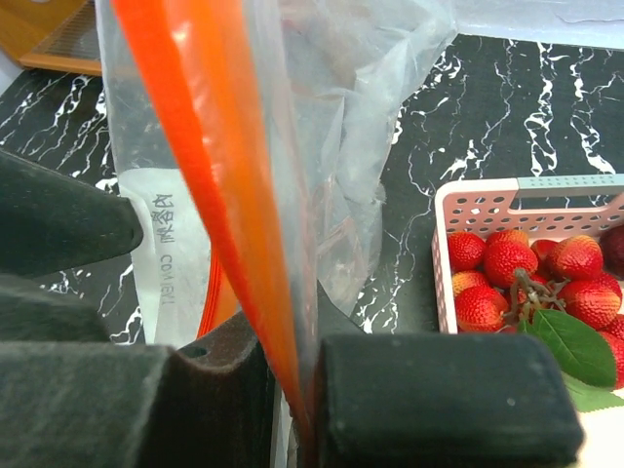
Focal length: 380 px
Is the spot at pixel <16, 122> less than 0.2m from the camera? no
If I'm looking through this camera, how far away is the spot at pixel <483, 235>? 35.5cm
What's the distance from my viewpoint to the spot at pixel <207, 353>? 7.2cm
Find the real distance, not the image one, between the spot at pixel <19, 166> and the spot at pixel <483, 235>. 34.8cm
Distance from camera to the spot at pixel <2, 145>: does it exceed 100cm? no
